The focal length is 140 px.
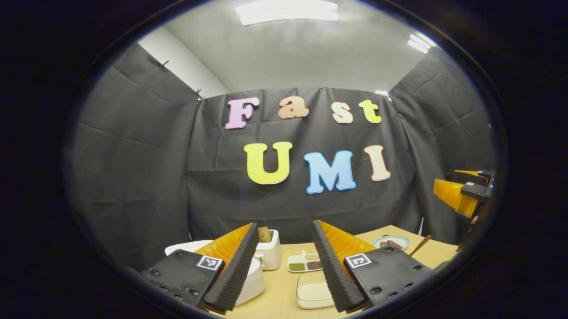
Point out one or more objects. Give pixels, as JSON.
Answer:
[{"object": "lidded rice cooker", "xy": [250, 281]}, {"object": "wooden table", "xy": [279, 290]}]

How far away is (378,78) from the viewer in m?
1.652

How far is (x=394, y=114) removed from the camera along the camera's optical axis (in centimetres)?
87.0

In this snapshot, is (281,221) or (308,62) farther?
(308,62)

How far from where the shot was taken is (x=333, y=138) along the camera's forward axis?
3.289 ft

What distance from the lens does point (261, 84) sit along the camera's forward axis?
2.612 meters

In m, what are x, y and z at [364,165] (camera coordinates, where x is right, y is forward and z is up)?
(0.577, 0.916, -0.035)

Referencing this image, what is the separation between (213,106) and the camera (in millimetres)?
1171

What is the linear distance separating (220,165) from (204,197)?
316mm

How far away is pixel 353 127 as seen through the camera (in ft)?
3.262

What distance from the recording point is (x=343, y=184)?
92.0cm

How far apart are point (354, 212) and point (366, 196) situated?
148 millimetres

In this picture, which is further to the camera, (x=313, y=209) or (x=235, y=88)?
(x=235, y=88)

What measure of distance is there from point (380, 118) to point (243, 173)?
4.014ft

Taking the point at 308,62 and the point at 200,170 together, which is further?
the point at 308,62

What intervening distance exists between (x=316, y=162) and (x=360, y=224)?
620 millimetres

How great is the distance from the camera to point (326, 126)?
1030 mm

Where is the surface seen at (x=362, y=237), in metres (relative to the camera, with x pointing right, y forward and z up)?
(0.504, 0.689, -0.559)
